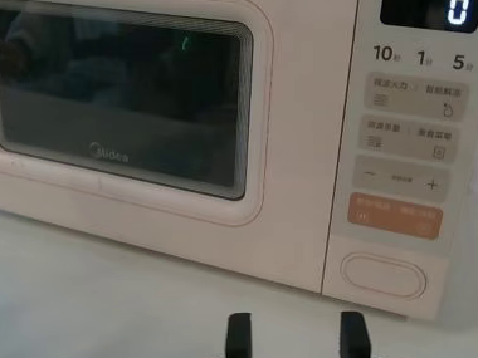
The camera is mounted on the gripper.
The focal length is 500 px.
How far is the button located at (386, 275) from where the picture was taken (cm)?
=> It's about 33.6 cm away.
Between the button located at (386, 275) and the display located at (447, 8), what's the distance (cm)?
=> Looks like 17.5 cm.
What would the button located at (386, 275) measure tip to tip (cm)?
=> It measures roughly 5.8 cm.
